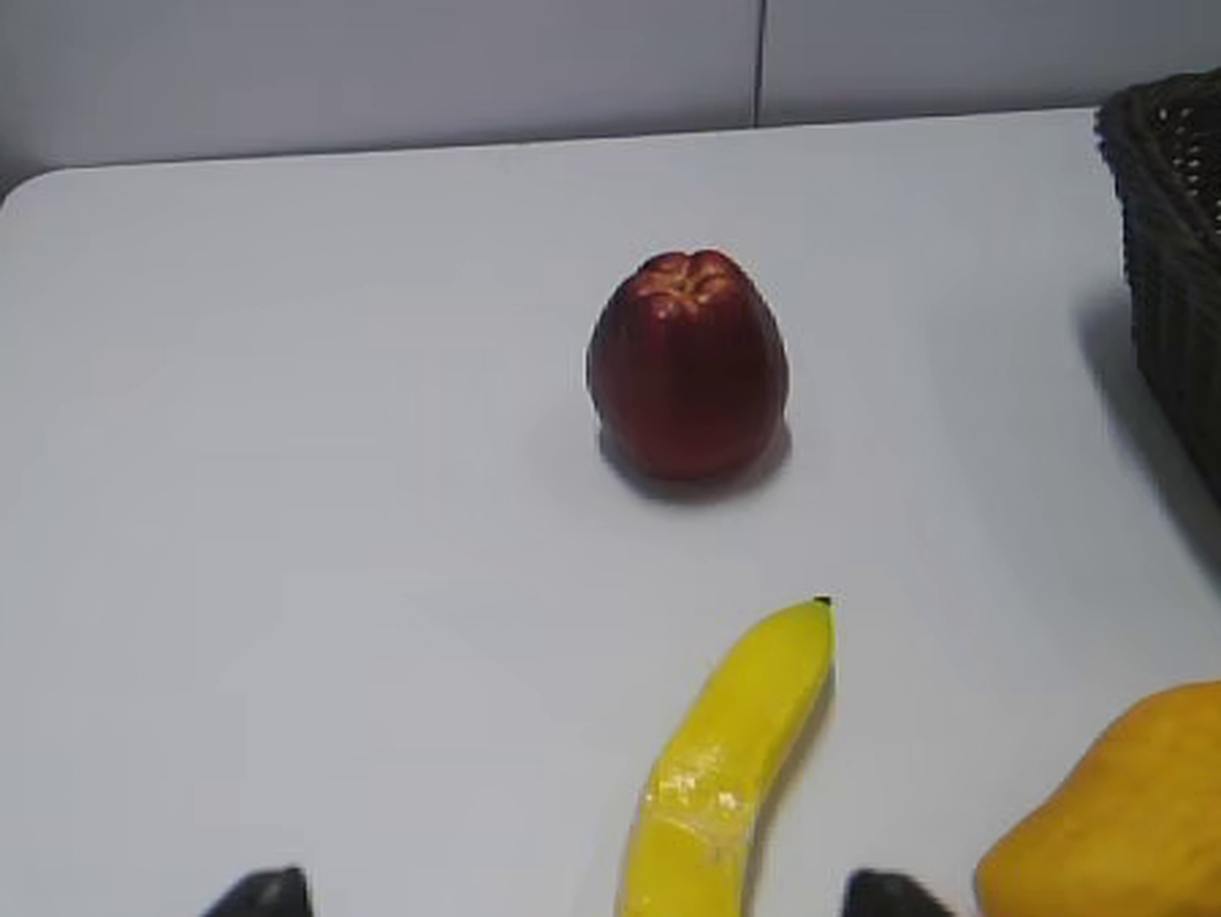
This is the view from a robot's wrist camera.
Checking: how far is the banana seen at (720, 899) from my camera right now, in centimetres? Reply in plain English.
Looking through the camera, the banana seen at (720, 899) is about 34.9 centimetres away.
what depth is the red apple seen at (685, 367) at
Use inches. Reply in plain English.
Measured from the camera, the red apple seen at (685, 367) is 17.9 inches away.
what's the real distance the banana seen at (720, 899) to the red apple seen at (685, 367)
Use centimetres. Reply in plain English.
The actual distance between the banana seen at (720, 899) and the red apple seen at (685, 367) is close to 18.9 centimetres.
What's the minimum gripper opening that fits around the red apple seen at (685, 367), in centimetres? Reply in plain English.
Side to side, the width of the red apple seen at (685, 367) is about 7.1 centimetres.
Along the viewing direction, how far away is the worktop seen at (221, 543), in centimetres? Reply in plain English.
In camera coordinates, the worktop seen at (221, 543) has a depth of 48.1 centimetres.
